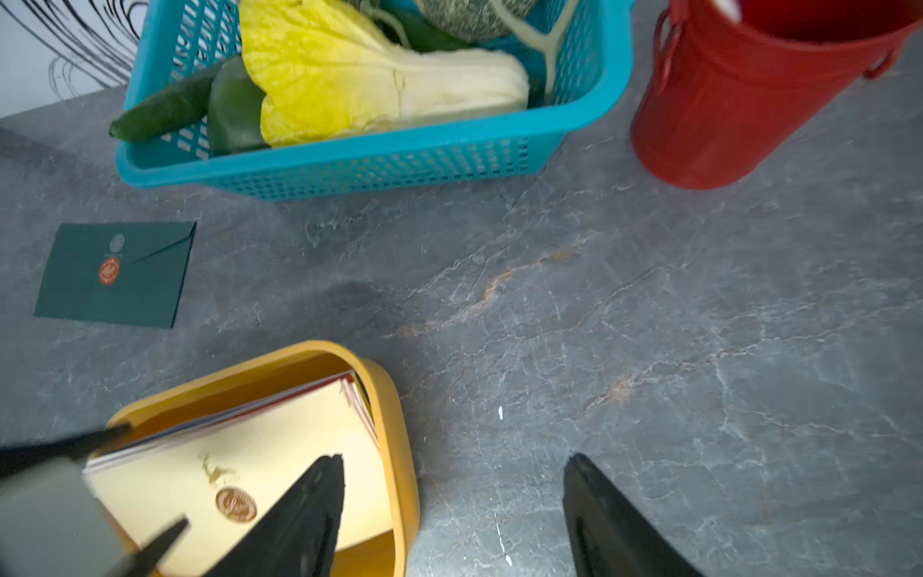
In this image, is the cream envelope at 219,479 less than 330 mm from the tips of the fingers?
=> Yes
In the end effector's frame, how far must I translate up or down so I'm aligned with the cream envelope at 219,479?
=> 118 mm down
